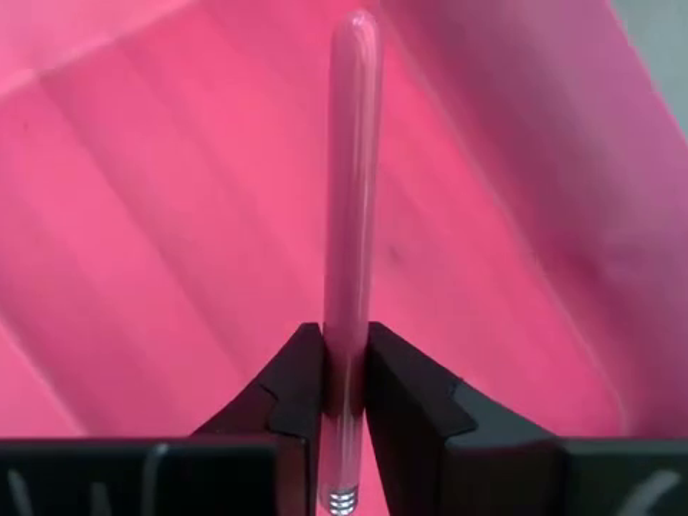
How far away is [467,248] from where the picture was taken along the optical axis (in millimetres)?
183

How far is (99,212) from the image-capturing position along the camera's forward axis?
143 millimetres

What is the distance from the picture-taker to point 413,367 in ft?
0.270

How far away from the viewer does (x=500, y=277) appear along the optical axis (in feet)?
0.612

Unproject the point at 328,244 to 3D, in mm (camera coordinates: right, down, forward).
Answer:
(-3, -3, 89)

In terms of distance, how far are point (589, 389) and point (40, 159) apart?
0.220 m

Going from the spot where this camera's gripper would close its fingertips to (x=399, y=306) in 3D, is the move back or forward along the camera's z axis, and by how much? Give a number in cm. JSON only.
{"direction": "forward", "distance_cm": 6.2}

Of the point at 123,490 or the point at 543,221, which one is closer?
the point at 123,490

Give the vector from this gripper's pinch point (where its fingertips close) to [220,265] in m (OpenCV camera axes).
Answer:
(-0.043, -0.016, 0.044)

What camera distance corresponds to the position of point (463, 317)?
0.592 feet

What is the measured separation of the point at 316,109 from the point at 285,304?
0.071 m

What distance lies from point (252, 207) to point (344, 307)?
8.0 cm

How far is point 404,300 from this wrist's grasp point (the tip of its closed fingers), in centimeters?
6.7

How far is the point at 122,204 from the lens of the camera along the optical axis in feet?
0.478

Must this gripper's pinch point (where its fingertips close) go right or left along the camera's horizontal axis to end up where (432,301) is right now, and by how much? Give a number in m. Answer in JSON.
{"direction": "right", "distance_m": 0.031}

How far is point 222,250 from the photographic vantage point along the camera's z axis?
0.154m

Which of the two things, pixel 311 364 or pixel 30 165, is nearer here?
pixel 311 364

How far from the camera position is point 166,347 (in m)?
0.146

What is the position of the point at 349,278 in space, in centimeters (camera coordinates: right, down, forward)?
(0.1, 0.4, 8.9)

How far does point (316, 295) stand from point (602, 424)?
0.133 m

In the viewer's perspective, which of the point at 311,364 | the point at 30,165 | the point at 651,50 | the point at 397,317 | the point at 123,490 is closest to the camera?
the point at 123,490

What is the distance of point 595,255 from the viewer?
0.175 m

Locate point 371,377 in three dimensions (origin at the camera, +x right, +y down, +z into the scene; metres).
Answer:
(0.005, 0.024, 0.093)

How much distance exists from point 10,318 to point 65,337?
17 millimetres

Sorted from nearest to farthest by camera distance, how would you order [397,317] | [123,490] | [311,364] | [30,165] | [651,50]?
[123,490] → [311,364] → [30,165] → [397,317] → [651,50]

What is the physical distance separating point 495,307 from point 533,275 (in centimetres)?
2.1

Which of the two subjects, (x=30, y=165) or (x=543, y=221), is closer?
(x=30, y=165)
